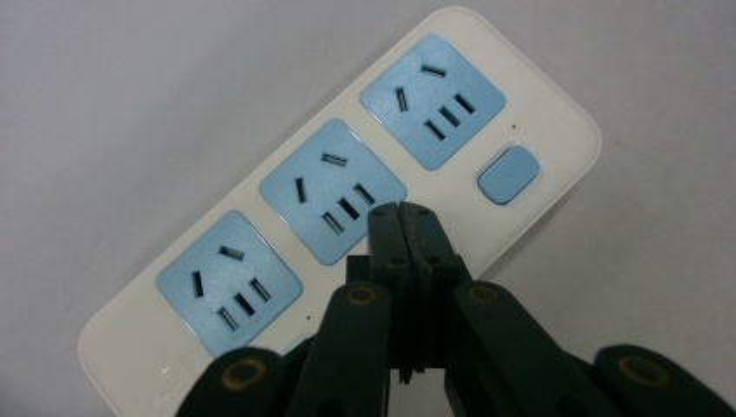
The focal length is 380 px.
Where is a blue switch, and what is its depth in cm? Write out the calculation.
Position in the image: (512, 171)
Endpoints: (486, 197), (531, 152)
Apparent size = √((531 - 486)² + (197 - 152)²) = 64 px
True size ≈ 1.9 cm
Depth = focal length × true size / apparent size = 380 × 1.9 / 64 = 11.3 cm
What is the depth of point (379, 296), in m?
0.069
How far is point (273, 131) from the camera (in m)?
0.153
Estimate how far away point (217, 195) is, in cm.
15.0
